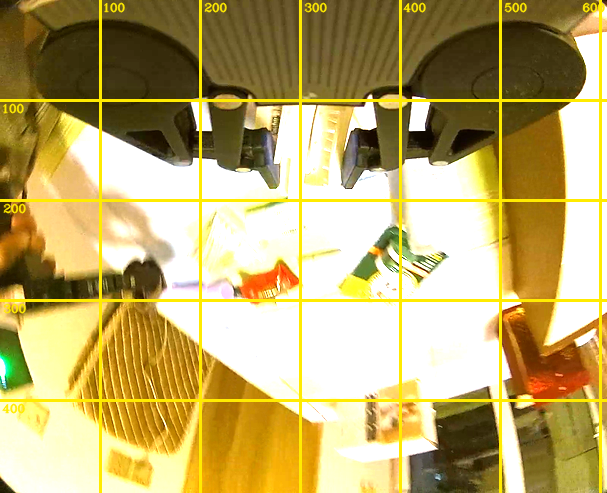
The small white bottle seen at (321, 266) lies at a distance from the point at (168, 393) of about 0.746 meters.
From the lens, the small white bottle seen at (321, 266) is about 0.295 meters away.
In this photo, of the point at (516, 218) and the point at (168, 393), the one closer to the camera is the point at (516, 218).
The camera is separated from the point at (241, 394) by 0.848 meters.
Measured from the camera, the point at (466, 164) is 0.230 meters away.
